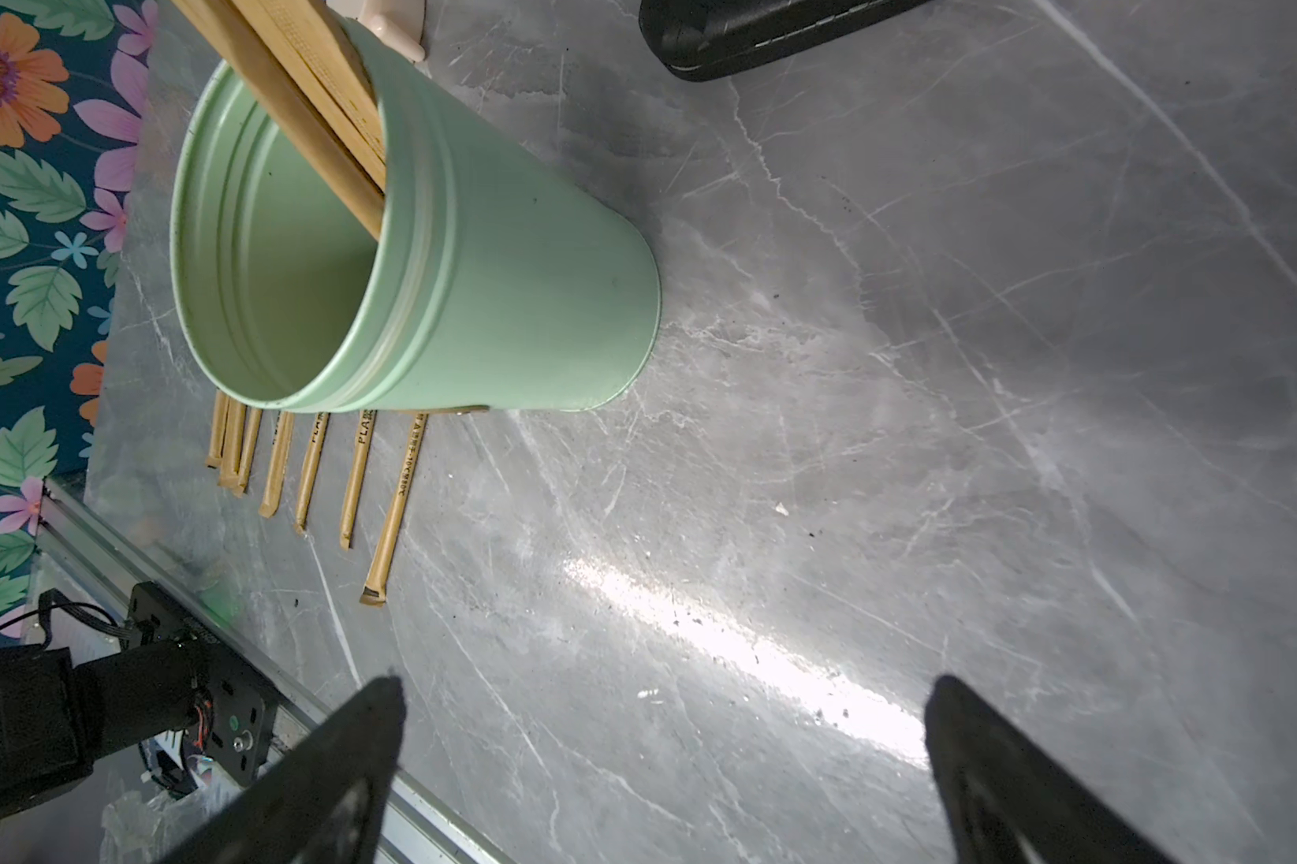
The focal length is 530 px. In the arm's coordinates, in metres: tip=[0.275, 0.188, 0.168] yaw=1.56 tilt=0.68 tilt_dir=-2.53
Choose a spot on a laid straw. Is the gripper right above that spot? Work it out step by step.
Laid straw: at (364, 451)
Spot straight below the gripper: (800, 551)
Offset right in the picture ≈ -0.281 m
Offset up in the picture ≈ 0.038 m
Picture right, in the arm's axes = (cos(yaw), sin(yaw)) = (cos(1.56), sin(1.56)) = (0.011, 1.000)
Picture up, in the arm's axes = (-sin(yaw), cos(yaw)) = (-1.000, 0.011)
Move = offset right · picture right + offset up · picture up = -0.281 · (0.011, 1.000) + 0.038 · (-1.000, 0.011) = (-0.041, -0.281) m
Goal = tip + move = (0.275, 0.188) + (-0.041, -0.281) = (0.234, -0.093) m
Length of the move = √((-0.041)² + (-0.281)²) = 0.284 m
Lined up (within 0.02 m)? 0.284 ≥ 0.02, so no
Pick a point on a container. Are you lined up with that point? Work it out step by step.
Container: at (495, 303)
Spot straight below the gripper: (800, 551)
Offset right in the picture ≈ -0.071 m
Offset up in the picture ≈ 0.084 m
Picture right, in the arm's axes = (cos(yaw), sin(yaw)) = (cos(1.56), sin(1.56)) = (0.011, 1.000)
Picture up, in the arm's axes = (-sin(yaw), cos(yaw)) = (-1.000, 0.011)
Move = offset right · picture right + offset up · picture up = -0.071 · (0.011, 1.000) + 0.084 · (-1.000, 0.011) = (-0.085, -0.070) m
Goal = tip + move = (0.275, 0.188) + (-0.085, -0.070) = (0.190, 0.118) m
Length of the move = √((-0.085)² + (-0.070)²) = 0.110 m
Lined up (within 0.02 m)? 0.110 ≥ 0.02, so no
